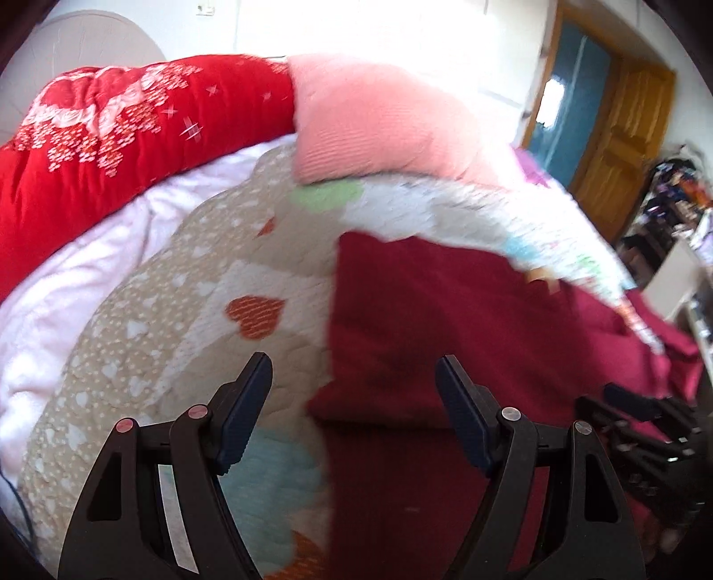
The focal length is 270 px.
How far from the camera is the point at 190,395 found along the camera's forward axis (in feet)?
0.460

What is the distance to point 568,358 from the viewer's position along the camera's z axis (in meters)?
0.183

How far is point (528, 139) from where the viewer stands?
1901mm

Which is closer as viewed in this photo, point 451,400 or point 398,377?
point 451,400

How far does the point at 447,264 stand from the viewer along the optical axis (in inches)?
9.14

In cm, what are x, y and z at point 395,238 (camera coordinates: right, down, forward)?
(4.4, -5.6, 27.3)

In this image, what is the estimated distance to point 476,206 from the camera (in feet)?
1.173

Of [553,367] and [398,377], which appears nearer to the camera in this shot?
[398,377]

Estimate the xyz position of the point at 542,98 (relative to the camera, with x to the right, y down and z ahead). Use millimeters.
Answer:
(1743, -1784, 1579)

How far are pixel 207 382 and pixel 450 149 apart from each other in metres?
0.411

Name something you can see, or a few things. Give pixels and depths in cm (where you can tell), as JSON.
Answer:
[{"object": "patchwork quilt", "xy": [187, 322], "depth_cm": 17.5}, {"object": "red comforter", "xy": [102, 133]}]

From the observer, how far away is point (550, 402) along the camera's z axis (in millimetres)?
152

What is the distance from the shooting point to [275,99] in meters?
0.399

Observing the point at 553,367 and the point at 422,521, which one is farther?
the point at 553,367

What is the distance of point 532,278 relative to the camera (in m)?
0.247

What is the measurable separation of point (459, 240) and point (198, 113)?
1.285ft

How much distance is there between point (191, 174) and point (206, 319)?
1.020 feet

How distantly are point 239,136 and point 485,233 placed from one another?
16.08 inches
